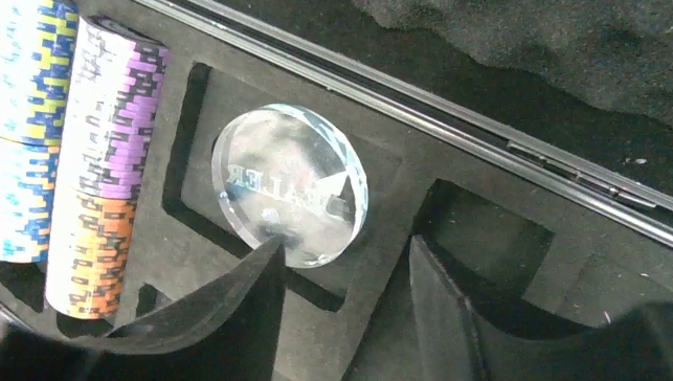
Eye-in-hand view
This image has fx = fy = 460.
does the surface at <291, 111> sit closer to the lens than the surface at <159, 345> does Answer: No
Which sits in front relative to the camera, the surface at <165, 187> or the surface at <465, 278>? Answer: The surface at <465, 278>
i need the depth for the surface at <121, 185>
(in meters) Roughly is fine. Answer: Approx. 0.20m
What is the Euclidean distance between the surface at <159, 345> and the surface at <291, 111>, in meters? Roughly is fine. Answer: Approx. 0.11m
Between the surface at <314, 43> and the surface at <84, 331>, which is further from where the shot was taken? Answer: The surface at <84, 331>
How far are the surface at <165, 187> and the surface at <314, 43> from each other, in meters? Roughly is fine. Answer: Approx. 0.10m
dist the surface at <84, 331> to the surface at <465, 278>, in meters? Roughly is fine. Answer: Approx. 0.24m
